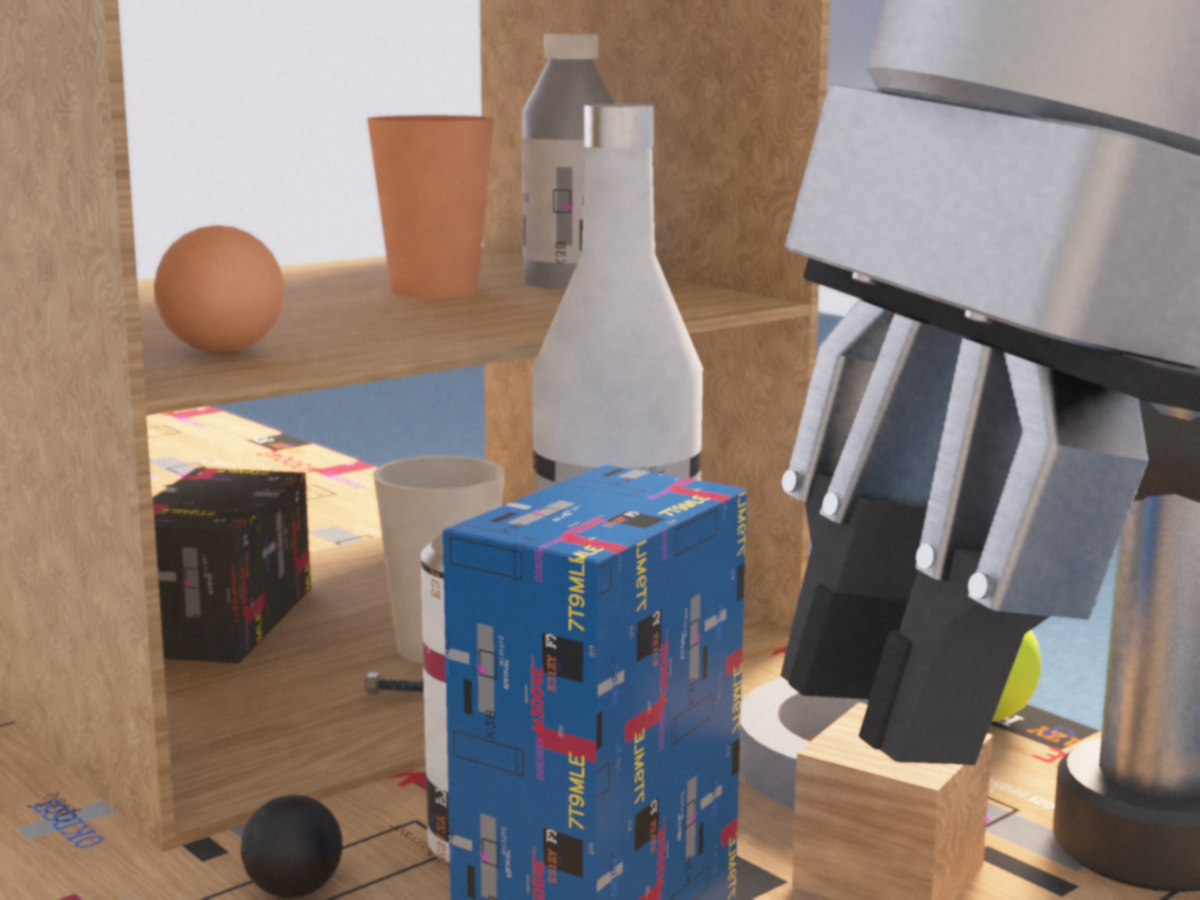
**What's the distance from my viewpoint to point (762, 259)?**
88.5 cm

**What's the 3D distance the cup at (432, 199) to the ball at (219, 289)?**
19.2 cm

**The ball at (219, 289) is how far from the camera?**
69.4 cm

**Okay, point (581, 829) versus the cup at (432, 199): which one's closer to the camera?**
point (581, 829)

